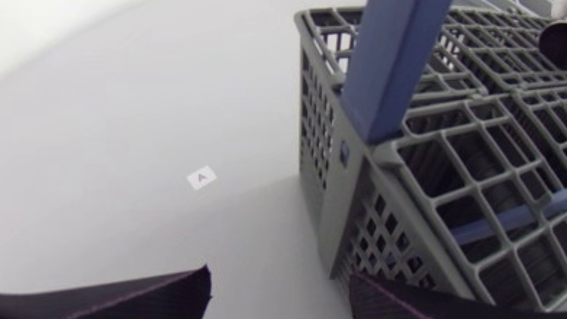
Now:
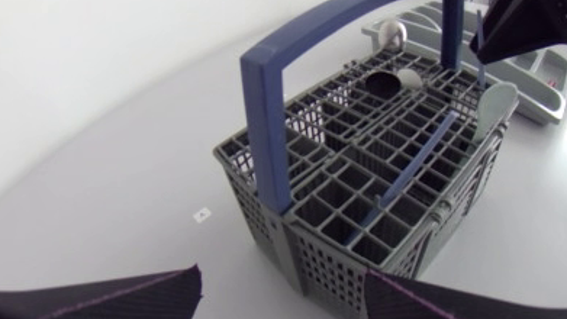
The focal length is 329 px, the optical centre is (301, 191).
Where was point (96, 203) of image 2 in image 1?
[52, 141]
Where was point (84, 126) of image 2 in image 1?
[59, 40]
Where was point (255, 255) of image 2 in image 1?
[286, 258]
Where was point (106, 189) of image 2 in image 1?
[68, 121]
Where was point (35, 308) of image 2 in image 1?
on the gripper
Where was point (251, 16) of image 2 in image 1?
out of view
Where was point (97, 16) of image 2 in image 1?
out of view
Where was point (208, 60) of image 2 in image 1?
out of view
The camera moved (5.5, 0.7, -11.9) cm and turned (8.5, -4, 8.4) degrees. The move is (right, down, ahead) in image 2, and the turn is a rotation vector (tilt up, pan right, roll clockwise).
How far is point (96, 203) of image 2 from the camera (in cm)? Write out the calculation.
Match in image 1: (52, 141)
Lens distortion: too large to triangulate
Depth ~ 38.2 cm
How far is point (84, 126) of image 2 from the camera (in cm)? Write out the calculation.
Match in image 1: (59, 40)
Lens distortion: too large to triangulate
Depth ~ 53.5 cm
